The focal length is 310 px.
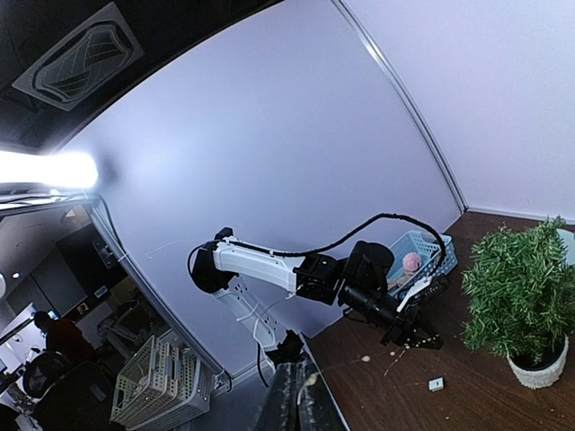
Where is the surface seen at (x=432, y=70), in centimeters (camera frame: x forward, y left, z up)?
(75.0, -40.6, 41.4)

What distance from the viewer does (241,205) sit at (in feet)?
2.828

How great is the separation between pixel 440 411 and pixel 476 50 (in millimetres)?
779

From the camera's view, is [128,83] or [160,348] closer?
[160,348]

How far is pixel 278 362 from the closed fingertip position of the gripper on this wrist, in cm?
63.9

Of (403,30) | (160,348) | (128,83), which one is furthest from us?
(128,83)

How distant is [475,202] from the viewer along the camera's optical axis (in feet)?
3.042

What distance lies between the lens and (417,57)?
0.770m

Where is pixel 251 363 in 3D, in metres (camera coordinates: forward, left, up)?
(0.903, 0.132, -0.484)

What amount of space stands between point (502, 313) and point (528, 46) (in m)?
0.545

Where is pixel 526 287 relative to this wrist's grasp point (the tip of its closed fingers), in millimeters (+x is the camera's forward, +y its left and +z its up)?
(183, -271, -31)

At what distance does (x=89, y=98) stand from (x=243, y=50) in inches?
91.74

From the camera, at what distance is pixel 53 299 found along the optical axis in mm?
4211

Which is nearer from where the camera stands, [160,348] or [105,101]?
[160,348]

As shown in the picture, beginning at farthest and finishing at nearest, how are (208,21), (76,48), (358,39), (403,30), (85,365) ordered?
(208,21), (76,48), (85,365), (358,39), (403,30)

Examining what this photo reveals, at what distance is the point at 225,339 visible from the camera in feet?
2.892

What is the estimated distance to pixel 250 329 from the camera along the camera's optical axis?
2.183 feet

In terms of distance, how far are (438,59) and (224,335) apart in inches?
40.46

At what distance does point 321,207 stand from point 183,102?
51.1 cm

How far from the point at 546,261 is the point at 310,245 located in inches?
27.37

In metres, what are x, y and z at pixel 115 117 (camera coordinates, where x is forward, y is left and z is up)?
(0.760, 0.517, 0.283)

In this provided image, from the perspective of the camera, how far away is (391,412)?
0.475 metres

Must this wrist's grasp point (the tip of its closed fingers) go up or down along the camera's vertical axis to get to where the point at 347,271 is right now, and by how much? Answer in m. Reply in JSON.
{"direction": "down", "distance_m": 0.041}

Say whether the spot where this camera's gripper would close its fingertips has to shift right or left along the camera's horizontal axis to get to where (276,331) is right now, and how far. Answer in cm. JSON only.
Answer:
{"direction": "left", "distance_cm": 3.8}

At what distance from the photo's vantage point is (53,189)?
508 millimetres

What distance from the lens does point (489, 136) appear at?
0.706 meters

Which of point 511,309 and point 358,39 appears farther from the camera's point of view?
point 358,39
